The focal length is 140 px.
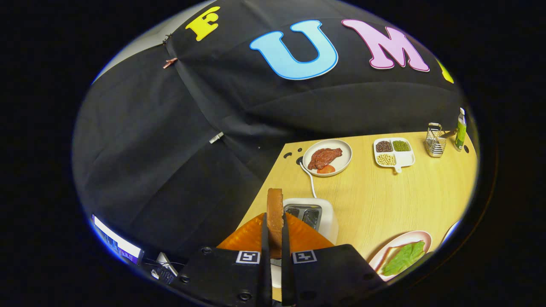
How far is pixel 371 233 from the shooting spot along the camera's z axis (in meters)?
0.246

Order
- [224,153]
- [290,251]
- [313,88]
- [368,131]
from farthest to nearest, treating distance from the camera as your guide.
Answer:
1. [224,153]
2. [368,131]
3. [313,88]
4. [290,251]

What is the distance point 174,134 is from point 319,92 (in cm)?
71.5

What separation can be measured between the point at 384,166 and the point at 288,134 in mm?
518

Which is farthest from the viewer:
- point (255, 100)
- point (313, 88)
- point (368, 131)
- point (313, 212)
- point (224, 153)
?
point (224, 153)

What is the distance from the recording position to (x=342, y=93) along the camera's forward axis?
457mm

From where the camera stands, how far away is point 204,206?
65.6cm

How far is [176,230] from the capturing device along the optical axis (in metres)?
0.487

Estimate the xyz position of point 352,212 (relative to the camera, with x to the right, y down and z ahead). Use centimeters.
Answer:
(21.0, 17.2, 32.2)

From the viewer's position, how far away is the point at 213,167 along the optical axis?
28.82 inches

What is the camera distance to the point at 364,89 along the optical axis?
15.83 inches

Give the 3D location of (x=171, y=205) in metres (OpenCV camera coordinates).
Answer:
(-0.522, 0.264, 0.505)

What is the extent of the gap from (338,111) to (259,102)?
369 millimetres

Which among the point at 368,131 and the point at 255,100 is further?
the point at 255,100

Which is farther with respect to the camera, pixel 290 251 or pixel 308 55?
pixel 308 55

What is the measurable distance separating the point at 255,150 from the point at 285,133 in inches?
10.30

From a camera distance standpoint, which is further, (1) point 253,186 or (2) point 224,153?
(1) point 253,186

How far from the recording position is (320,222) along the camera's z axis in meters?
0.201

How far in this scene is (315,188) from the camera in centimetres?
45.3

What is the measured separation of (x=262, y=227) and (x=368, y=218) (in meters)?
0.332

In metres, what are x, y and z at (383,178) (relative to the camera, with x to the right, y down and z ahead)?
(0.336, 0.072, 0.344)

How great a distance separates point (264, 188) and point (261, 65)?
604 mm

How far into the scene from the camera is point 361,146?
0.494m
